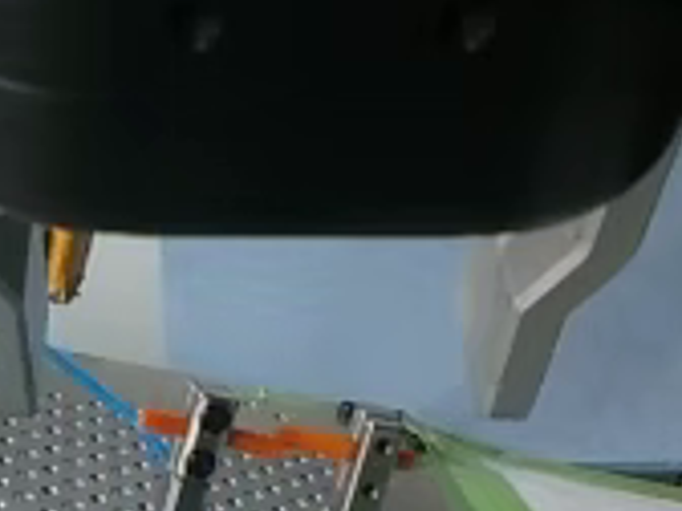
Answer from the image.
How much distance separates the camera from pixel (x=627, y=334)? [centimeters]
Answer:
Around 84.9 cm
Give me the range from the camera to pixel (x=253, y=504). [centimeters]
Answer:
Around 52.3 cm
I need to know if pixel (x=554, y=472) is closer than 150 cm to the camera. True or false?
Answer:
True
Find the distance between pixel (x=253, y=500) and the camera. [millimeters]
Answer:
Around 526 mm
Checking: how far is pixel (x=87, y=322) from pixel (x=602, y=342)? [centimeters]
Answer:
Around 42.8 cm
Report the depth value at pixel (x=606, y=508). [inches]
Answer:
Around 25.4 in
